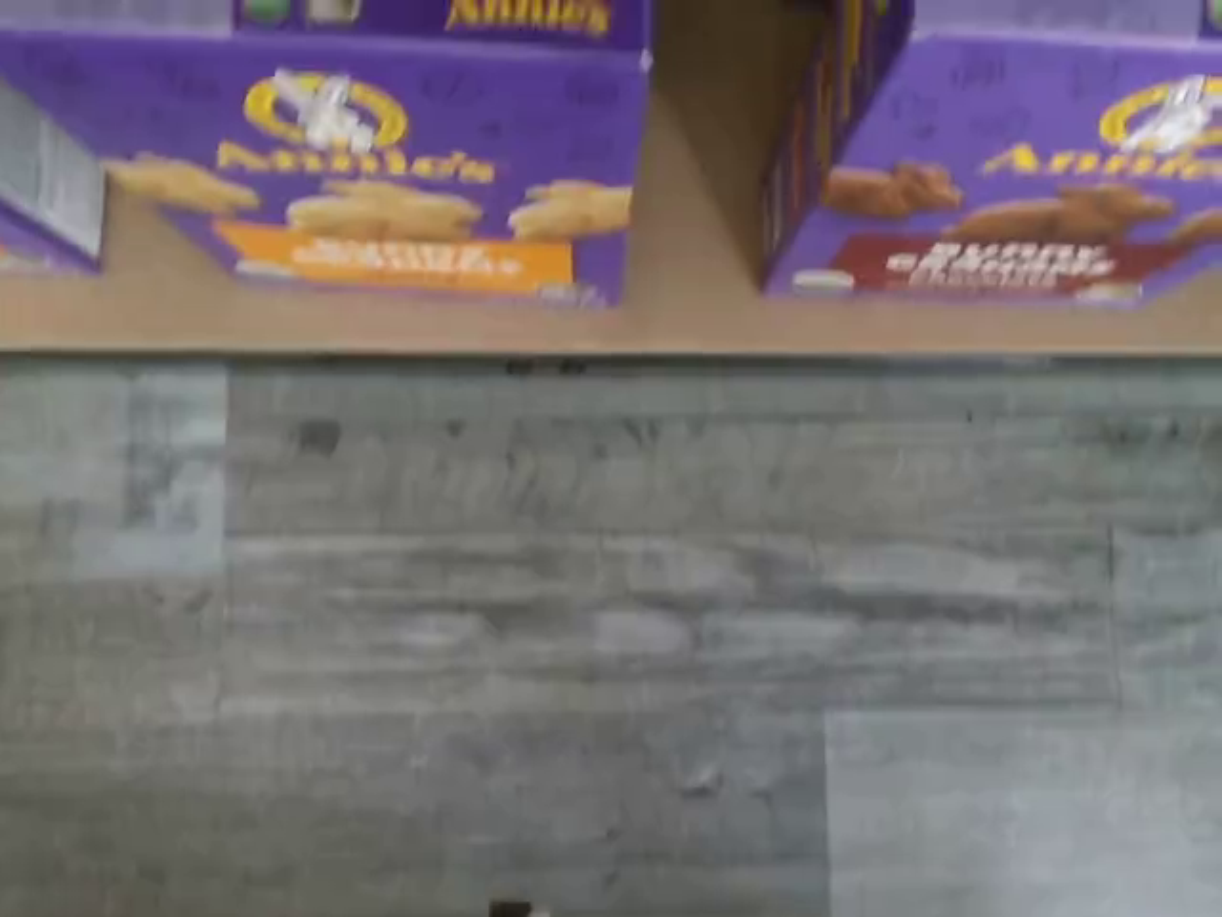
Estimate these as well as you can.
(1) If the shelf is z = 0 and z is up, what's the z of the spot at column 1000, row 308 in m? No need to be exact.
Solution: Its height is 0.00 m.
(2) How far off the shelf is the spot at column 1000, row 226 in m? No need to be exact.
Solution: It's 0.09 m up.
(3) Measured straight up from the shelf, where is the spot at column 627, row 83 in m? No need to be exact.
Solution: It's 0.19 m up.
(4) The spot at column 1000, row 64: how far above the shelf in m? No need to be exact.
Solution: Its height is 0.19 m.
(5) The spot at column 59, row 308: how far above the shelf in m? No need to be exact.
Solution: Its height is 0.00 m.
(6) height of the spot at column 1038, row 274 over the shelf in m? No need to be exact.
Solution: It's 0.05 m up.
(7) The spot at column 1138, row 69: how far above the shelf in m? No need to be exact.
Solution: Its height is 0.19 m.
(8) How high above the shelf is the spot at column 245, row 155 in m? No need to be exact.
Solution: It's 0.14 m up.
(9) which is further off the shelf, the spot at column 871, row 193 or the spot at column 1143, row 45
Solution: It's the spot at column 1143, row 45.
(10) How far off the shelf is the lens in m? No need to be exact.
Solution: The camera is at 0.42 m.
